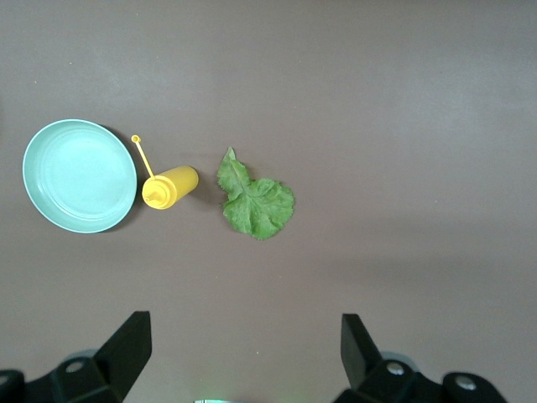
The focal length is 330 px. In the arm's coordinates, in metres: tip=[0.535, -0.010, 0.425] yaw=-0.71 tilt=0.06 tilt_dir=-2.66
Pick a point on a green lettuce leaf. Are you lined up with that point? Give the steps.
Green lettuce leaf: pixel (258, 207)
Spot straight below the gripper: (267, 196)
Offset right in the image ≈ -0.018 m
Offset up in the image ≈ -0.021 m
Image right, in the arm's axes = (cos(yaw), sin(yaw)) = (cos(-0.71), sin(-0.71)) = (0.758, -0.652)
Image up, in the arm's axes = (-sin(yaw), cos(yaw)) = (0.652, 0.758)
Move = offset right · image right + offset up · image up = -0.018 · (0.758, -0.652) + (-0.021) · (0.652, 0.758) = (-0.027, -0.004) m
Target = tip + move = (0.535, -0.010) + (-0.027, -0.004) = (0.508, -0.014) m
Distance to move = √((-0.027)² + (-0.004)²) = 0.027 m
Lined up (within 0.02 m)? 0.027 ≥ 0.02, so no
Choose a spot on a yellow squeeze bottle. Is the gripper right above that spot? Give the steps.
Yellow squeeze bottle: pixel (163, 189)
Spot straight below the gripper: (267, 196)
Offset right in the image ≈ -0.135 m
Offset up in the image ≈ 0.033 m
Image right, in the arm's axes = (cos(yaw), sin(yaw)) = (cos(-0.71), sin(-0.71)) = (0.758, -0.652)
Image up, in the arm's axes = (-sin(yaw), cos(yaw)) = (0.652, 0.758)
Move = offset right · image right + offset up · image up = -0.135 · (0.758, -0.652) + 0.033 · (0.652, 0.758) = (-0.081, 0.113) m
Target = tip + move = (0.535, -0.010) + (-0.081, 0.113) = (0.454, 0.103) m
Distance to move = √((-0.081)² + 0.113²) = 0.139 m
Lined up (within 0.02 m)? 0.139 ≥ 0.02, so no
